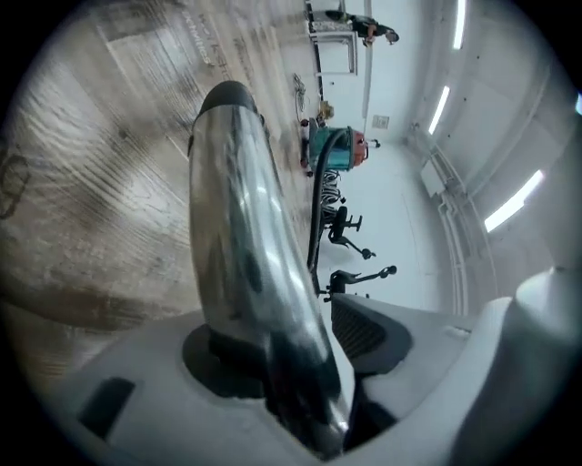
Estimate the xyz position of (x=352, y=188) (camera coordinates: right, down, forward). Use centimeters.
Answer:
(131.2, -99.1, 301.5)

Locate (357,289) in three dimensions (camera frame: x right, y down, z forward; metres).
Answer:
(1.056, 1.001, 2.146)

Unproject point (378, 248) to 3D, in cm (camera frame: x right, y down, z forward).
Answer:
(157.3, 31.7, 239.5)

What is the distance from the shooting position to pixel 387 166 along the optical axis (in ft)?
10.567

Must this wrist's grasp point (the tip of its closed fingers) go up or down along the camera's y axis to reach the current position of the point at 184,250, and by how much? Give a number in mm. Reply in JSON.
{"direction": "up", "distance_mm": 30}

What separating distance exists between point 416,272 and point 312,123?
2.963m

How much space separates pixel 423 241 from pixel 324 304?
2435 mm

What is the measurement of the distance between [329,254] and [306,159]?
1.984 metres

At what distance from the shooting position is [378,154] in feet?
11.301

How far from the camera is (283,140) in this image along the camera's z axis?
0.457 metres

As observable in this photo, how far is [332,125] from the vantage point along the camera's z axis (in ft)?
12.203

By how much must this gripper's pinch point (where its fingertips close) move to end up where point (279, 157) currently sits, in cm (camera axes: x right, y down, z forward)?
(-6.4, -31.0, 33.1)

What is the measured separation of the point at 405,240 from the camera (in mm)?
2376

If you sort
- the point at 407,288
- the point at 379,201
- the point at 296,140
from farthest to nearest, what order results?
the point at 379,201
the point at 407,288
the point at 296,140

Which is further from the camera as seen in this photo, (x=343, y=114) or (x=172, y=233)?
(x=343, y=114)

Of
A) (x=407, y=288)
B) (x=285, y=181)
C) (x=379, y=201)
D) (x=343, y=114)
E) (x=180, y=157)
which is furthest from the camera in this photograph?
(x=343, y=114)

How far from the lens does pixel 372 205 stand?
278.4cm

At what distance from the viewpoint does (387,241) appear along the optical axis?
7.945 ft

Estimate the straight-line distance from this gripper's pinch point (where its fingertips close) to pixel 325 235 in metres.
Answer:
2.625

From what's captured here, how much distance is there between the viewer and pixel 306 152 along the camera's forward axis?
0.825 meters

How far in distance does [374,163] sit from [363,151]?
3.347 metres

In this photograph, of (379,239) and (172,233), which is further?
(379,239)

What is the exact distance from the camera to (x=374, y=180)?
305.0cm

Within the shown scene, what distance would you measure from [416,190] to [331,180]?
237.4 centimetres

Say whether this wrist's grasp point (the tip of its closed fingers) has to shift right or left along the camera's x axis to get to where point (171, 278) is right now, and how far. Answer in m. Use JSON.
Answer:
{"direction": "left", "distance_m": 0.150}

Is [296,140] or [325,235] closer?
[296,140]

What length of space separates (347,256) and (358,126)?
409.2cm
